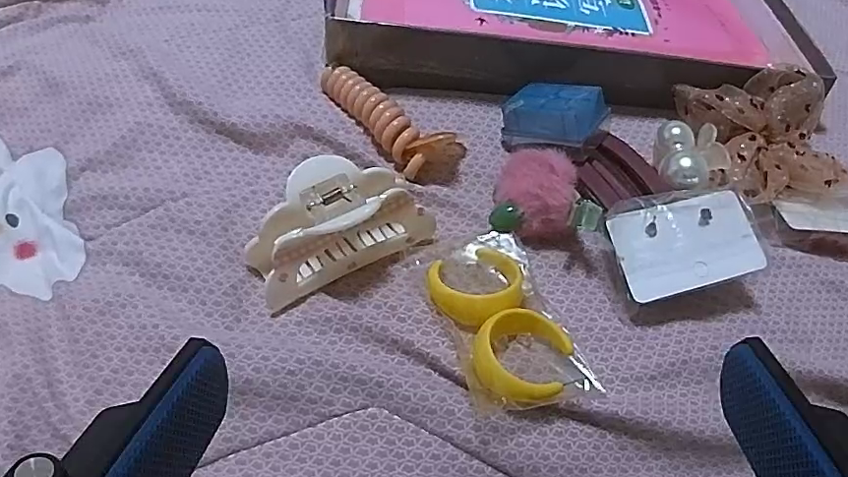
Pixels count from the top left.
A gripper closing on the pink pompom near (539, 178) needs an opening of about 34 mm.
The pink pompom near (539, 178) is at a depth of 250 mm.
